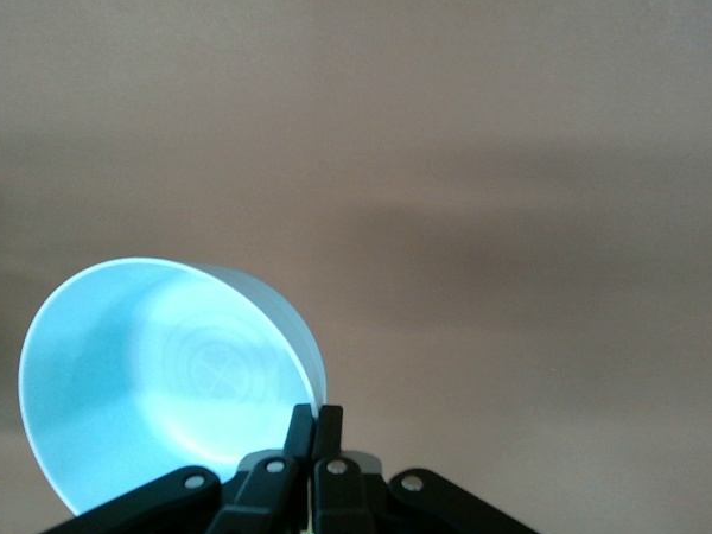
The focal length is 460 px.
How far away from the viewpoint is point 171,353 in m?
0.20

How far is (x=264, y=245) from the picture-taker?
0.47 metres

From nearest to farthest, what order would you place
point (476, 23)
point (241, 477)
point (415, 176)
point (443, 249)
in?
point (241, 477), point (476, 23), point (415, 176), point (443, 249)

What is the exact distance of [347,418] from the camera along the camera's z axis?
0.56 m

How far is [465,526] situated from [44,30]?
49.3 cm

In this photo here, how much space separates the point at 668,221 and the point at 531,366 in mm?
202

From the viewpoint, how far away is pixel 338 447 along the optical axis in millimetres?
131

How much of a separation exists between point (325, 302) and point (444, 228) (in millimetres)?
146

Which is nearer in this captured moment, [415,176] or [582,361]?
[415,176]

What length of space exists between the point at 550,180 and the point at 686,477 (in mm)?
436

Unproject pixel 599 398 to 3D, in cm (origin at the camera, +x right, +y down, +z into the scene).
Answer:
(28.2, 15.2, 53.2)

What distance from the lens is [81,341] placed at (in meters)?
0.18

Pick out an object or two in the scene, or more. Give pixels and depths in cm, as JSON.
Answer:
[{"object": "sky blue bowl", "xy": [159, 383], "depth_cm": 19.9}]

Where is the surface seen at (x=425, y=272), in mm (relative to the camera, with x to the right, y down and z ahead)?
(71, 5, 475)

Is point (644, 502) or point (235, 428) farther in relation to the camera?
point (644, 502)

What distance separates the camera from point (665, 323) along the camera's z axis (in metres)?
0.49

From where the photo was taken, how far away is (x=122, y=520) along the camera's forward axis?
95 millimetres

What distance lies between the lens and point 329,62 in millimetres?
398
